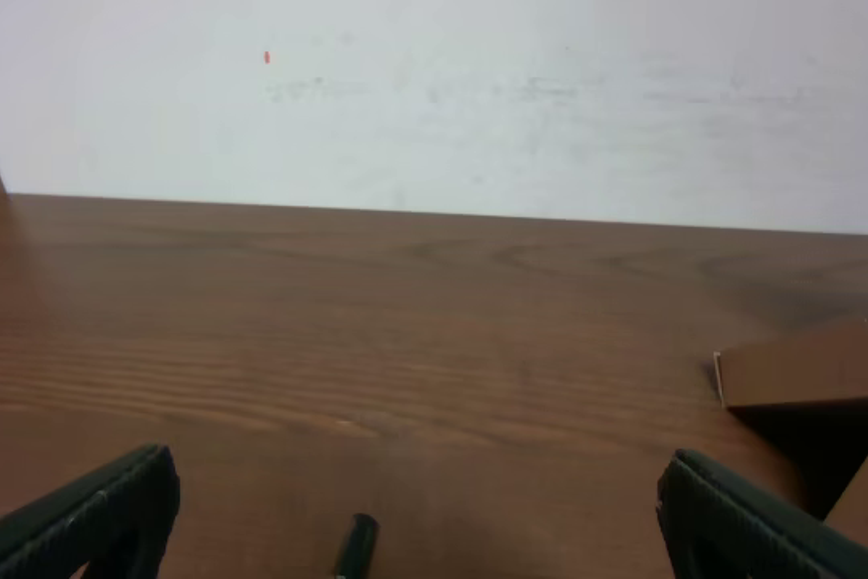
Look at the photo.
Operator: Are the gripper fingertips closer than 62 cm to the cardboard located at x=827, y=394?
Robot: yes
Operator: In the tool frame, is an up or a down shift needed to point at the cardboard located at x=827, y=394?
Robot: down
